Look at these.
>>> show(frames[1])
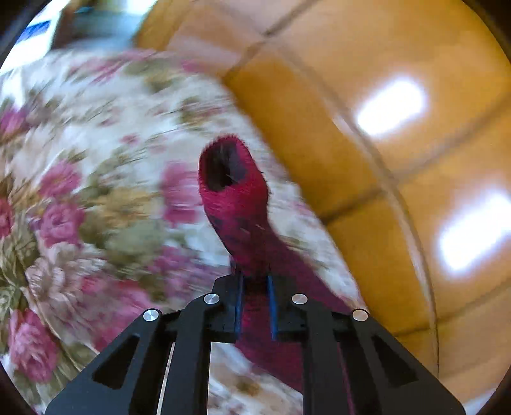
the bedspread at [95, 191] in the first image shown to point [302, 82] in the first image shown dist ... 0.370 metres
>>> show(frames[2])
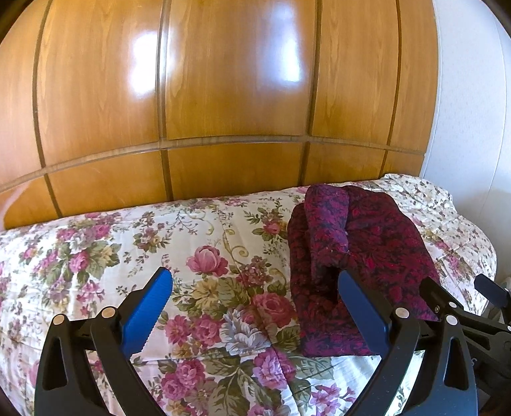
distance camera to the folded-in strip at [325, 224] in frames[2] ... 0.208 metres
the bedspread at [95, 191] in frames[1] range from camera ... 0.115 metres
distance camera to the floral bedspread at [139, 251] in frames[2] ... 0.315 metres
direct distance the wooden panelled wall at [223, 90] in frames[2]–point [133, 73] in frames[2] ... 0.226 metres
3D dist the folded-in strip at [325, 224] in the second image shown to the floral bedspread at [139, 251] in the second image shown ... 0.307 metres
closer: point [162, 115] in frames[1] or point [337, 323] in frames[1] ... point [337, 323] in frames[1]
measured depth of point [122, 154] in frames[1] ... 0.139 metres
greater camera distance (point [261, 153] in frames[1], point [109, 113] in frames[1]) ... point [261, 153] in frames[1]
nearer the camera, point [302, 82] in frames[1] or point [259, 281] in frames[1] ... point [259, 281] in frames[1]
